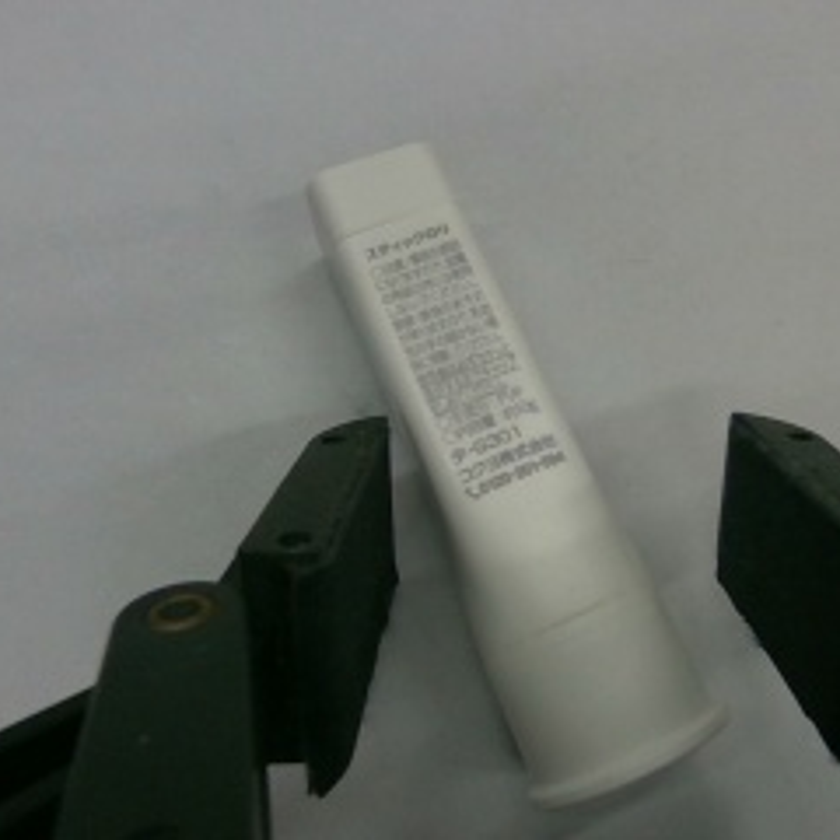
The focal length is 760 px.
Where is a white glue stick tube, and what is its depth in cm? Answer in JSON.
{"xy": [610, 708], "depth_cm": 8.3}
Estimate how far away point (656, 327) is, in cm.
12.6
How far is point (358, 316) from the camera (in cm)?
10.3
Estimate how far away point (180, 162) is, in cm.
12.6
